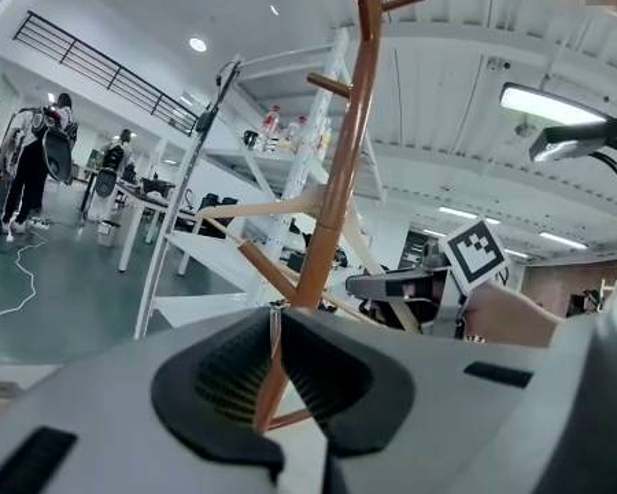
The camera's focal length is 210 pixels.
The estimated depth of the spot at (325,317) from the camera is 4 inches.
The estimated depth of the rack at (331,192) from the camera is 9 inches.
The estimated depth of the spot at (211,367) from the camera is 3 inches.
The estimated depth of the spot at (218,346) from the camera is 3 inches.
